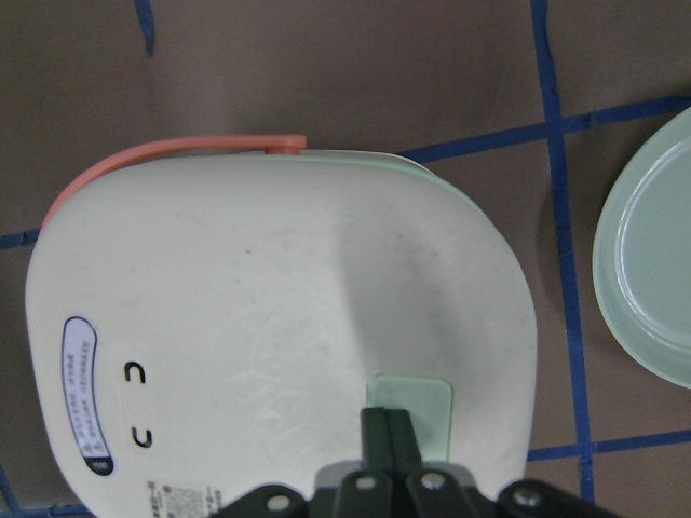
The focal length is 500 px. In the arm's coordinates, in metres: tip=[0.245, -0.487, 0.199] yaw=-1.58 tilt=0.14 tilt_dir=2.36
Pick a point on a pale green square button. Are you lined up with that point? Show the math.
Pale green square button: at (429, 406)
Spot straight below the gripper: (393, 287)
Gap right in the image ≈ 0.014 m
Gap up in the image ≈ 0.010 m (measured parallel to the ground, though from here the point appears below the landing spot)
Image right, in the arm's axes = (cos(yaw), sin(yaw)) = (cos(-1.58), sin(-1.58)) = (-0.009, -1.000)
Image up, in the arm's axes = (-sin(yaw), cos(yaw)) = (1.000, -0.009)
Move = gap right × image right + gap up × image up = 0.014 × (-0.009, -1.000) + 0.010 × (1.000, -0.009) = (0.010, -0.014) m
Target = tip + move = (0.245, -0.487) + (0.010, -0.014) = (0.255, -0.501) m
Distance to move = √(0.010² + (-0.014)²) = 0.017 m
Lined up (within 0.02 m)? 0.017 < 0.02, so yes
